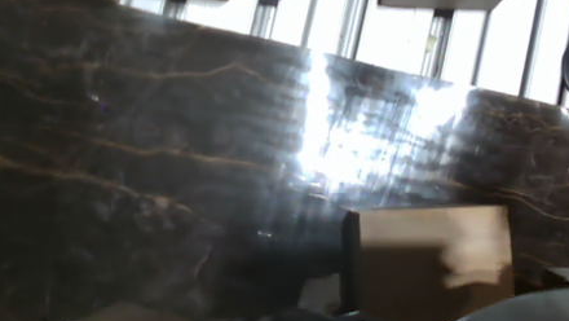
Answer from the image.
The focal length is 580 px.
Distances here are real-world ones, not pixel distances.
Going straight from the spot at pixel 311,303 to the spot at pixel 250,167 covers 7 cm.
Between the spot at pixel 402,232 and the spot at pixel 250,167, the more distant from the lens is the spot at pixel 250,167.
In camera coordinates, the spot at pixel 26,172 has a depth of 29 cm.
The distance from the camera to the spot at pixel 38,27 comes out to 30 cm.
In camera coordinates, the spot at pixel 311,303 has a depth of 29 cm.
The segment joining the spot at pixel 38,27 and the spot at pixel 402,232 has a length of 20 cm.
The segment joining the spot at pixel 58,243 and the spot at pixel 133,259 has a length of 4 cm.
